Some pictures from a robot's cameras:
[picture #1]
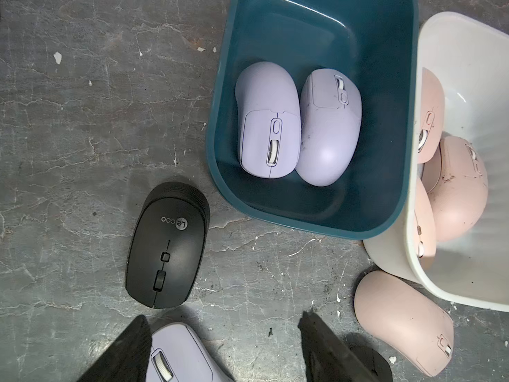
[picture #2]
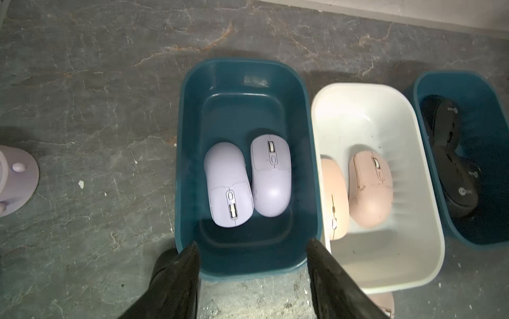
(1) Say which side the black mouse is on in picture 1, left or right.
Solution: left
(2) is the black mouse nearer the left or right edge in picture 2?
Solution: right
